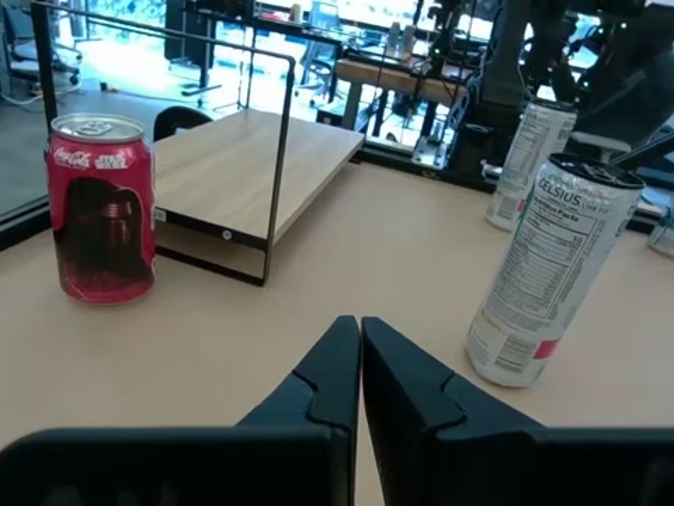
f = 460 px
Measured from the camera, the spot at pixel column 666, row 370 is 39.2cm away.
Out of the spot at pixel column 108, row 260 and the spot at pixel column 292, row 316, the one further from the camera is the spot at pixel column 292, row 316.
The camera sees the spot at pixel column 663, row 364 at a depth of 39.7cm.
